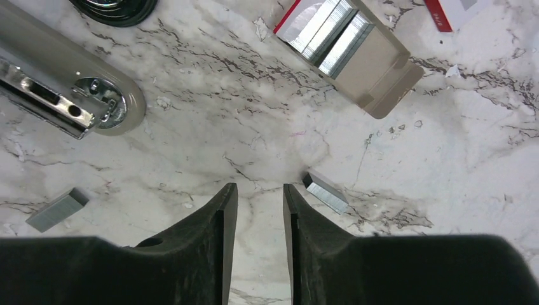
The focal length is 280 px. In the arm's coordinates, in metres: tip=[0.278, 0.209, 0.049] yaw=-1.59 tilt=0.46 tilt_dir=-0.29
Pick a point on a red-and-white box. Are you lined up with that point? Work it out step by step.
Red-and-white box: pixel (452, 12)
Going straight down, the gripper lands at: (255, 159)
Offset right in the picture: about 0.108 m
Offset up in the picture: about 0.086 m
Picture right, in the arm's axes = (cos(yaw), sin(yaw)) = (cos(-1.59), sin(-1.59)) = (-0.019, -1.000)
Picture up, in the arm's axes = (-sin(yaw), cos(yaw)) = (1.000, -0.019)
Move = offset right * picture right + offset up * picture up = 0.108 * (-0.019, -1.000) + 0.086 * (1.000, -0.019) = (0.084, -0.110) m
Target = tip + move = (0.278, 0.209) + (0.084, -0.110) = (0.362, 0.099) m
Distance to move = sqrt(0.084^2 + (-0.110)^2) = 0.138 m
Lined up (within 0.02 m)? 0.138 >= 0.02, so no
